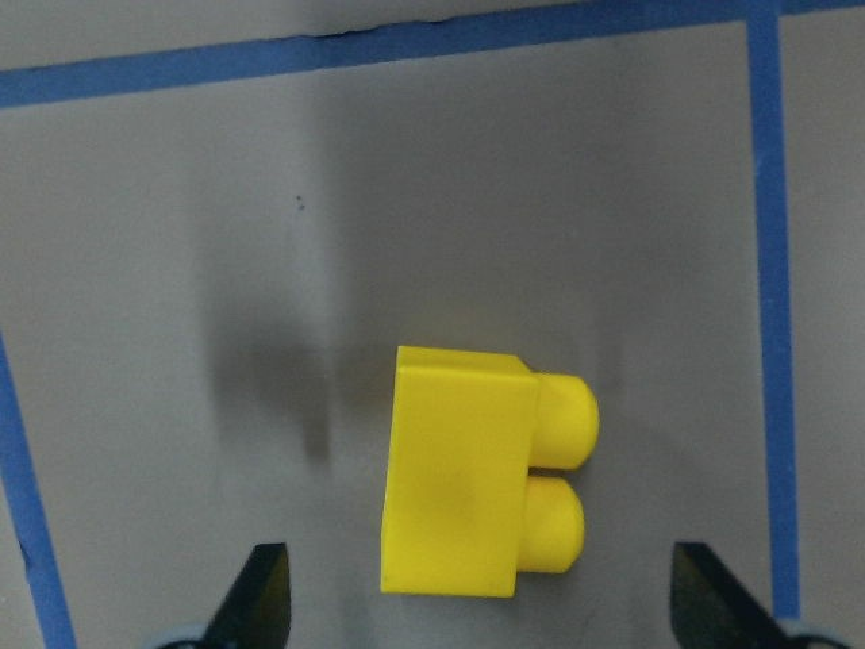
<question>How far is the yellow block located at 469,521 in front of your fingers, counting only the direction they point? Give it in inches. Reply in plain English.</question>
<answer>0.5 inches from the fingertips.</answer>
